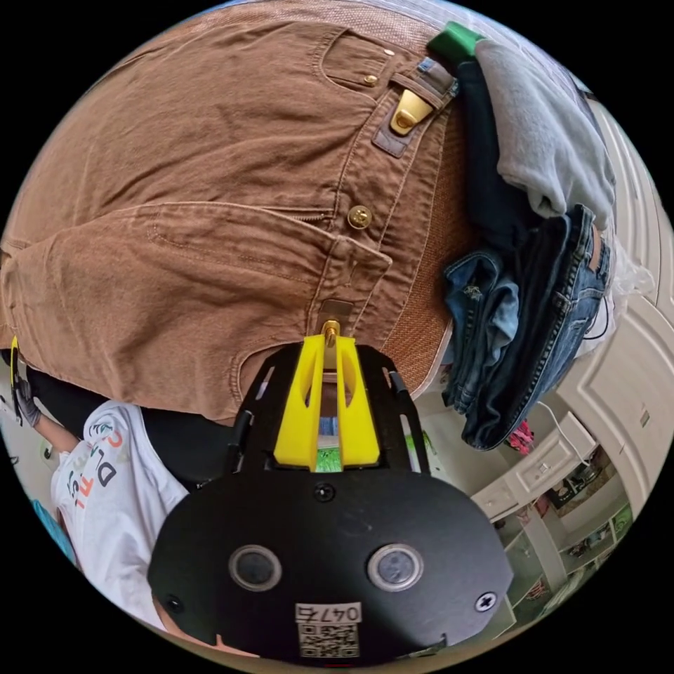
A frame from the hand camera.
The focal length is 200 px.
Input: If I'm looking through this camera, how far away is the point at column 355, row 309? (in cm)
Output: 26.5 cm
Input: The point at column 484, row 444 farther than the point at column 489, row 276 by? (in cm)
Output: 12.4 cm
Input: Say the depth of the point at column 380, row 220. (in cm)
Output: 20.9 cm
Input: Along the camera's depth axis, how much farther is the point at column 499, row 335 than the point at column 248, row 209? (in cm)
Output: 11.1 cm
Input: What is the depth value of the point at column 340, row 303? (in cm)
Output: 25.4 cm
